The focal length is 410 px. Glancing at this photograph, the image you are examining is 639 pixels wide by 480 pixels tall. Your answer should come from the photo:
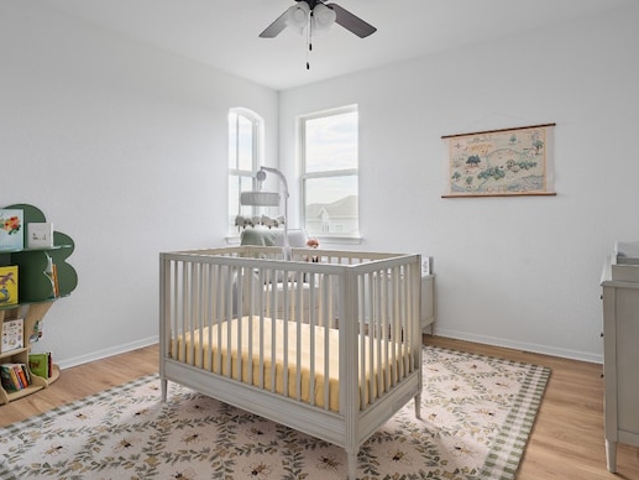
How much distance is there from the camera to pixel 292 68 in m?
4.02

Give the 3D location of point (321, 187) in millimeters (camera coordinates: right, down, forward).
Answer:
(23, -577, 4546)

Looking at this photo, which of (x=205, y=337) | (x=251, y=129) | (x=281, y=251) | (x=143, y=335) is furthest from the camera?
(x=251, y=129)

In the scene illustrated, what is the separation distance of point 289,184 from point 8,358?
3007 mm

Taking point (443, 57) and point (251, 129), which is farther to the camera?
point (251, 129)

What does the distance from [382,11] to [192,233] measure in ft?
7.96

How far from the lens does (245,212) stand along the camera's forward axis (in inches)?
174

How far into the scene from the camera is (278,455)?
182cm

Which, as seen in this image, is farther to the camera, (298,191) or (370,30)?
(298,191)

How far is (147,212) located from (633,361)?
3.31 metres

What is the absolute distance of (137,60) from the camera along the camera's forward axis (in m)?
3.35

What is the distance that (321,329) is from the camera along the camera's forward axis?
2.24 m

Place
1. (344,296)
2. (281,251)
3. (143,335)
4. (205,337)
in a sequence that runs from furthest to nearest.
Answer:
1. (143,335)
2. (281,251)
3. (205,337)
4. (344,296)

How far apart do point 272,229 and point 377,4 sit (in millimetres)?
2194

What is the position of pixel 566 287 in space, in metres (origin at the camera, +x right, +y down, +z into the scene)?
(1.86, 0.36, 3.17)

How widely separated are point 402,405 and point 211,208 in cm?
272

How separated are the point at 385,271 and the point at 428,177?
211 cm

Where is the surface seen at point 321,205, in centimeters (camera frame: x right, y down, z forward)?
(2, -37, 455)

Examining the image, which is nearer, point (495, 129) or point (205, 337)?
point (205, 337)

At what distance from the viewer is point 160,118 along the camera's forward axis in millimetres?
3535

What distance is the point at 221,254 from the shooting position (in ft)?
9.43

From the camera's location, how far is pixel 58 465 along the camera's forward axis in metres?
1.73

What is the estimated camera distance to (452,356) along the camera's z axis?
3175 mm
